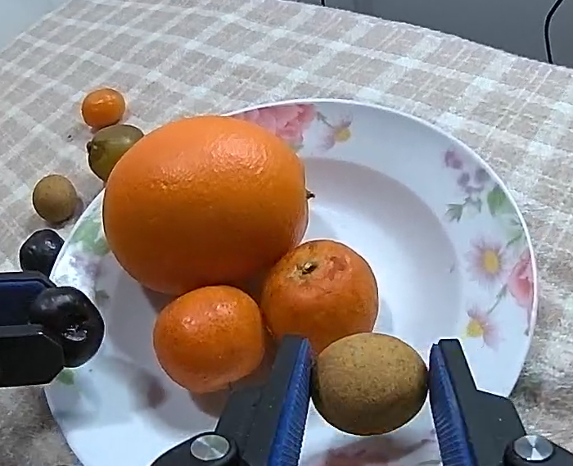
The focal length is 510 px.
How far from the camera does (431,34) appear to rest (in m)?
0.30

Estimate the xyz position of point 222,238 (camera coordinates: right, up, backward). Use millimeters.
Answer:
(-21, -2, -161)

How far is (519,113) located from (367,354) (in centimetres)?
18.2

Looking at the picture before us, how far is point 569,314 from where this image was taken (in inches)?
6.58

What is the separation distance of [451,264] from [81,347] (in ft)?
0.41

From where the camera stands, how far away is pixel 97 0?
1.499ft

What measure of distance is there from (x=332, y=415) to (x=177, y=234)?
7.6 centimetres

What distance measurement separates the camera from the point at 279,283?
0.523 feet

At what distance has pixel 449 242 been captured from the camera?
6.94 inches

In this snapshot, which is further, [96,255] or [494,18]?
[494,18]

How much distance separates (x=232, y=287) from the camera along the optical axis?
0.17 meters

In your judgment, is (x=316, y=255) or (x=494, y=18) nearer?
(x=316, y=255)

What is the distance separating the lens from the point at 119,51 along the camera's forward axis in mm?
366

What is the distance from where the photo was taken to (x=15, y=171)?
11.74 inches

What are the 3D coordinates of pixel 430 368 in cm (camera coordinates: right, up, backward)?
(3.4, -3.3, -11.7)

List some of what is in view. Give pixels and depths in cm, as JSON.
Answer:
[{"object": "brown rough-skinned fruit", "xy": [369, 384], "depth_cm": 11.6}]

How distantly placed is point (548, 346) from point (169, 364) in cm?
13.1

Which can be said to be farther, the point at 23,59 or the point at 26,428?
the point at 23,59
